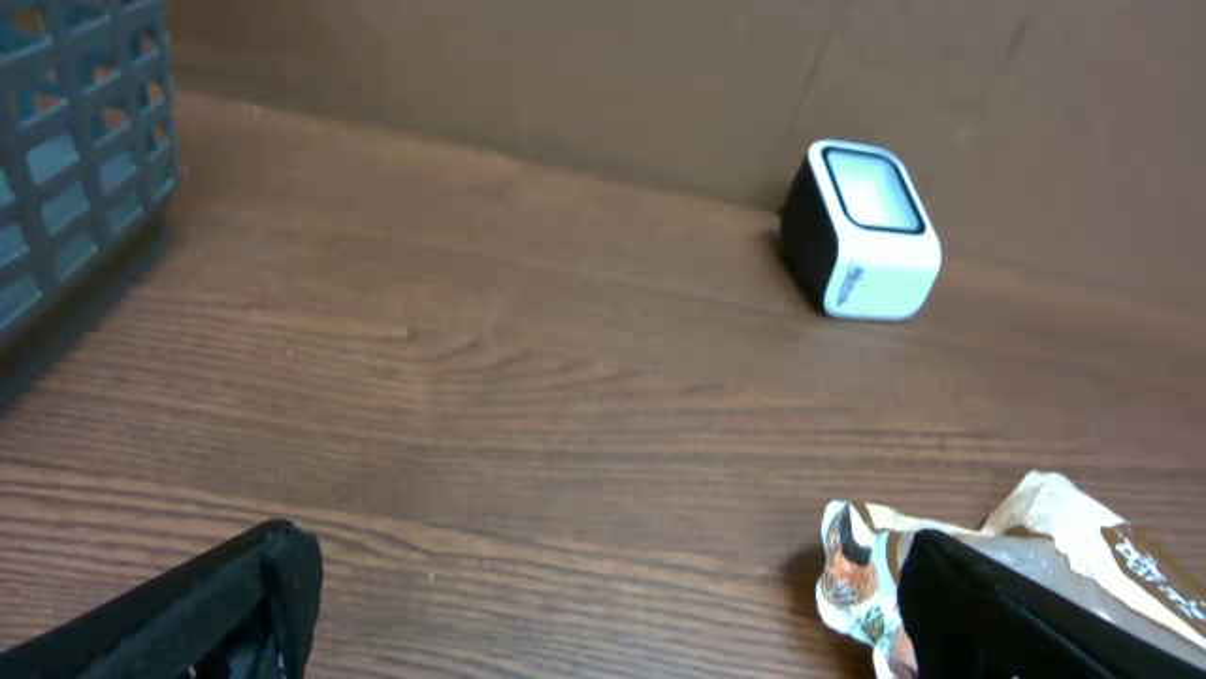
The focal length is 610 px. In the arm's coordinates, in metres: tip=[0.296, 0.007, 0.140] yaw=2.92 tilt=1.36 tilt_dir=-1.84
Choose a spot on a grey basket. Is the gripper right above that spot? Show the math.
Grey basket: pixel (85, 49)
Where the gripper would land: below the picture
Gap right in the picture ≈ -0.203 m
Gap up in the picture ≈ 0.200 m
Picture right, in the arm's axes = (cos(yaw), sin(yaw)) = (cos(2.92), sin(2.92)) = (-0.976, 0.220)
Picture up, in the arm's axes = (-sin(yaw), cos(yaw)) = (-0.220, -0.976)
Move = gap right × picture right + gap up × picture up = -0.203 × (-0.976, 0.220) + 0.200 × (-0.220, -0.976) = (0.154, -0.240) m
New position = tip + move = (0.296, 0.007) + (0.154, -0.240) = (0.450, -0.233) m
Length of the move = √(0.154² + (-0.240)²) = 0.285 m
Lined up (within 0.02 m)? 0.285 ≥ 0.02, so no
